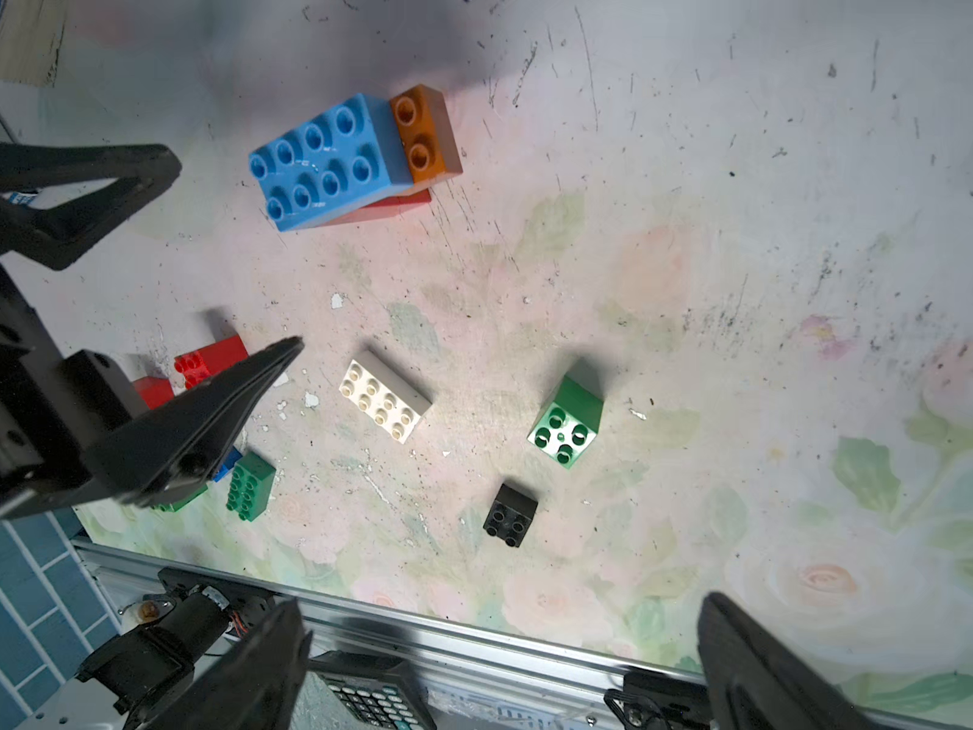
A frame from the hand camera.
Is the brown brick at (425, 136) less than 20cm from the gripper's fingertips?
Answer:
yep
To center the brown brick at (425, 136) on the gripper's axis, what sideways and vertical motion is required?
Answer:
2.9cm to the left, 9.5cm up
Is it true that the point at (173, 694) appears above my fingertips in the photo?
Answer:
nope
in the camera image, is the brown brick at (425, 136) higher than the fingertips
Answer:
yep
